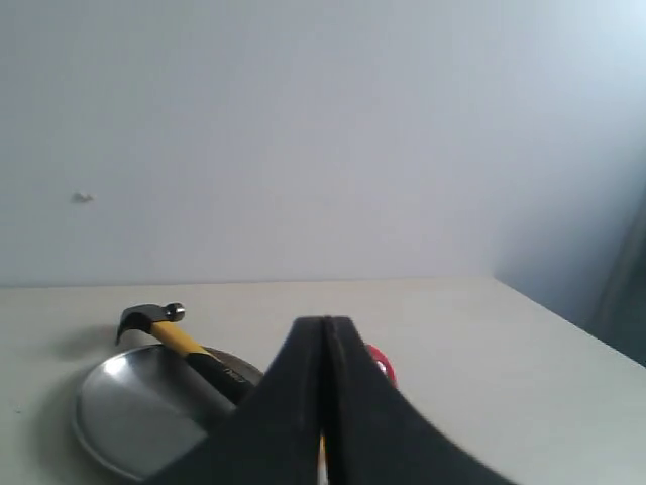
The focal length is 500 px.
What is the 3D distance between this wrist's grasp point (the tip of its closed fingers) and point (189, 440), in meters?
0.40

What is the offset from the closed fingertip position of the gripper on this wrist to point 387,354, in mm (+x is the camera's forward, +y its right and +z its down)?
(583, 91, 157)

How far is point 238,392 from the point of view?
1.601 ft

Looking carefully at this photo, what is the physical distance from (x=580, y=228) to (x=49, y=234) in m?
1.14

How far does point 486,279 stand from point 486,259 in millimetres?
59

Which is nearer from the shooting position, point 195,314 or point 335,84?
point 195,314

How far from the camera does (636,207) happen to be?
130.7cm

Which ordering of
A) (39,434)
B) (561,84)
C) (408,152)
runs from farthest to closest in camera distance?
1. (561,84)
2. (408,152)
3. (39,434)

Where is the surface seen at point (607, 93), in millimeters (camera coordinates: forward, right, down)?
(1047, 596, -264)

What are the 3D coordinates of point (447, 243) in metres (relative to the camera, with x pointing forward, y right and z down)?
(0.996, 0.253, 0.046)

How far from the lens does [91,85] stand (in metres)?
0.57

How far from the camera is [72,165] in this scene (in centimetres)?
59.5

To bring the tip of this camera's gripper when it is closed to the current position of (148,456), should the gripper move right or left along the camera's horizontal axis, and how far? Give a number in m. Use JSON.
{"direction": "left", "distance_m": 0.150}

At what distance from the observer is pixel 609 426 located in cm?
67.9

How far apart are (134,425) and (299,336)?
1.396 ft

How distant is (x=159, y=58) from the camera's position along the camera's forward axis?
0.59 meters

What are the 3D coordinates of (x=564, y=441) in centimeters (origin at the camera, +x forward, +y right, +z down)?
(62.1, 30.1, 27.3)

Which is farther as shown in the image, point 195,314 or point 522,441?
point 195,314

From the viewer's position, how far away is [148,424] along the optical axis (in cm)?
46.4

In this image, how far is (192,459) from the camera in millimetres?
63

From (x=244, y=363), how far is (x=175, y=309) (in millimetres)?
114

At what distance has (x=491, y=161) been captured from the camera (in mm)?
950

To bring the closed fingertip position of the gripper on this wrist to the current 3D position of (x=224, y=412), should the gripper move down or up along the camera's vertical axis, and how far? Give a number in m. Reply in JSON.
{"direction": "down", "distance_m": 0.162}

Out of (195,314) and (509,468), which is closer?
(509,468)

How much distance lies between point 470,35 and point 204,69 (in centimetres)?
44.1

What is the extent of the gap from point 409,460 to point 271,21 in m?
0.65

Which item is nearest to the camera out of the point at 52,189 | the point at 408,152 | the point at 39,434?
the point at 39,434
